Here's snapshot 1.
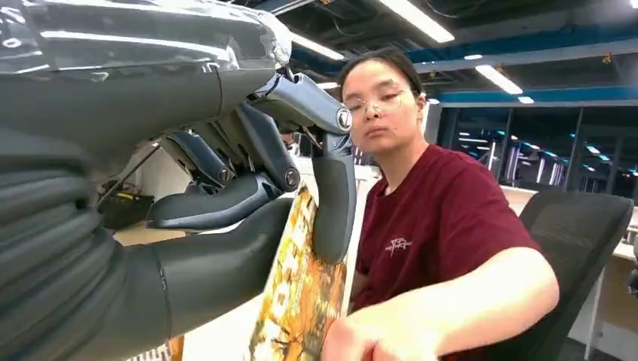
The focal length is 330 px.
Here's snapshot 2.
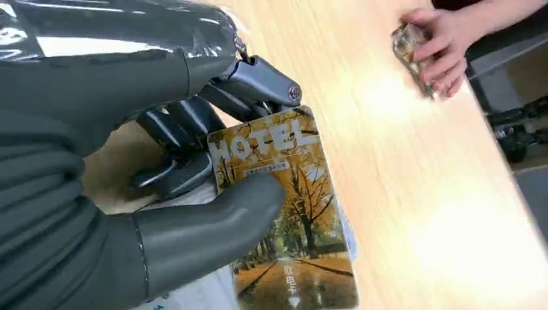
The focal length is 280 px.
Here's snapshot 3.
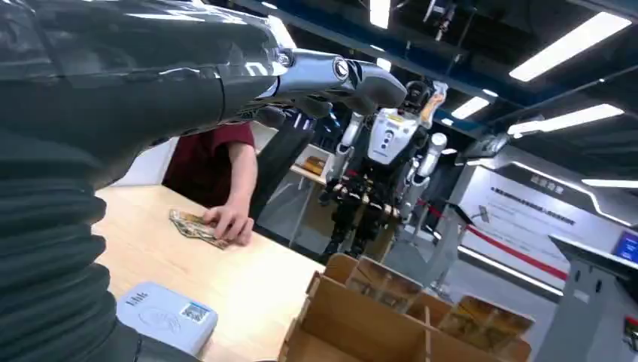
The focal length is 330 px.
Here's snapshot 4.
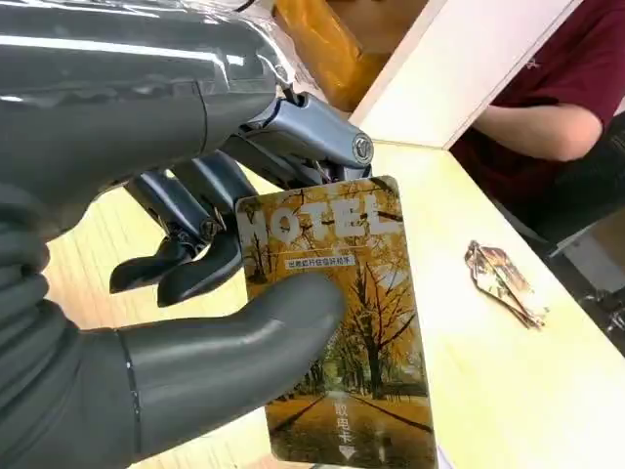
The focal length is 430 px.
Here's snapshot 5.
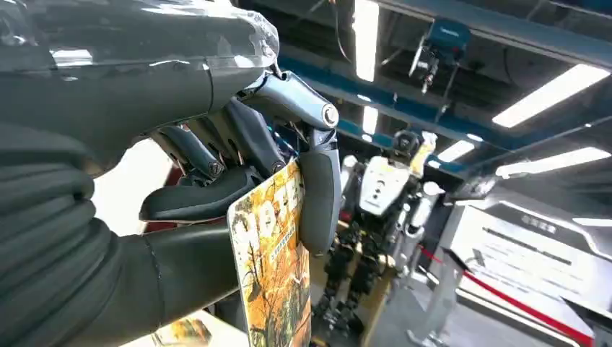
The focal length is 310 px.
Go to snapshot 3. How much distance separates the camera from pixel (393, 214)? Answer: 271.7 centimeters.
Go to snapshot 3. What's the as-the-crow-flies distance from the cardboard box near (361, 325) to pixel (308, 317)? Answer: 4.5 centimeters.
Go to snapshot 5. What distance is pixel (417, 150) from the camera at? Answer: 242.4 centimeters.
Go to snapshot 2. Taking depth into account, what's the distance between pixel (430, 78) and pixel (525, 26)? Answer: 46.8 centimeters.
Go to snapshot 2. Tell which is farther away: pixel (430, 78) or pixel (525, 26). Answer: Pixel (525, 26).
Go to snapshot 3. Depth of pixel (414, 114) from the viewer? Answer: 252.2 centimeters.
